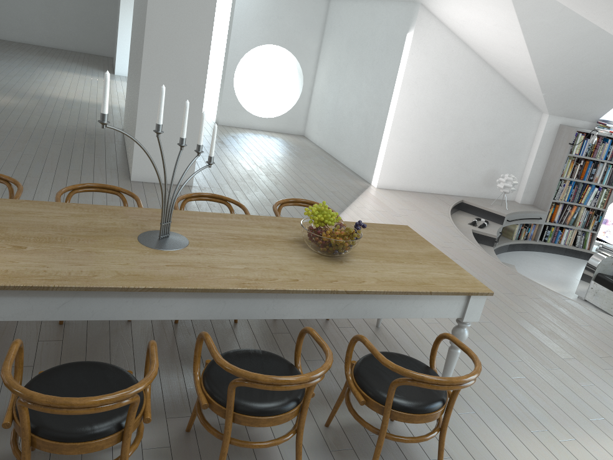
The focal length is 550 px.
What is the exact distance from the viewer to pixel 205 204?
19.8 ft

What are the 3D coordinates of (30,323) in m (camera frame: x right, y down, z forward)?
(-1.67, 0.57, 3.38)

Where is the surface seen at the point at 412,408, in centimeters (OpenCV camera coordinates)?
(48, 81, 252)

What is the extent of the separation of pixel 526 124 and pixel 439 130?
1.56 metres

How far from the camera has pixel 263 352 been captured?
2.68 metres

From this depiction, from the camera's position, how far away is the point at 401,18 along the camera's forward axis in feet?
25.4

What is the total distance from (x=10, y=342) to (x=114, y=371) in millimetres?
1218

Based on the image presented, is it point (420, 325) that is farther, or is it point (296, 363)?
point (420, 325)

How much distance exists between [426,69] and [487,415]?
18.1 feet

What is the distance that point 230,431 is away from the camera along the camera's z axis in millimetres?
2303

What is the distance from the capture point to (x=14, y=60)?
13.1 m

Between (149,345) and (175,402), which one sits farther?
(175,402)

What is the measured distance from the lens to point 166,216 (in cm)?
287

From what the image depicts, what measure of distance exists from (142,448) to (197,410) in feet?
1.30

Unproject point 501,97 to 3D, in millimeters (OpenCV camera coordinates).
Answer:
(2942, -2001, 8284)

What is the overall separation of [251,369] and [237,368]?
1.37 ft

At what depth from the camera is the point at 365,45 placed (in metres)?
8.75

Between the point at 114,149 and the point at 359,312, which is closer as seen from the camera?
the point at 359,312

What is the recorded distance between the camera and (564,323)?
4891 millimetres

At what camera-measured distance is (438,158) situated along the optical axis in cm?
833

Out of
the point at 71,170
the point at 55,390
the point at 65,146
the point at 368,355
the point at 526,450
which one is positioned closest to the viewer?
the point at 55,390

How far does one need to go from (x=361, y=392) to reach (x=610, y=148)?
7.78 m

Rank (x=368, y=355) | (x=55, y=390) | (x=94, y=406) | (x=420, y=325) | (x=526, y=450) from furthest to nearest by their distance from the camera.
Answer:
(x=420, y=325) > (x=526, y=450) > (x=368, y=355) > (x=55, y=390) > (x=94, y=406)
